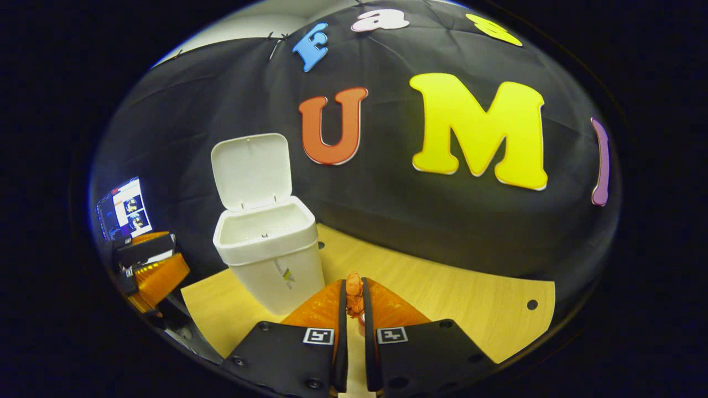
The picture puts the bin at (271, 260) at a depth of 24.9cm.
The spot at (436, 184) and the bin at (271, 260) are 39.9cm apart.
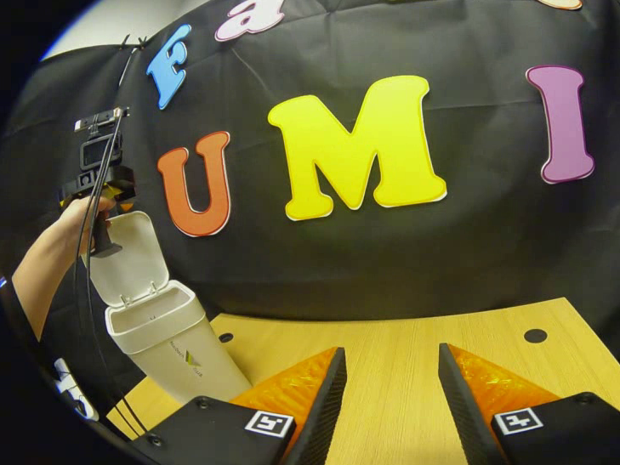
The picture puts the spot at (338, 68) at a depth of 45.2cm.
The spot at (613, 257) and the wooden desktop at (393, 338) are 61.8cm apart.
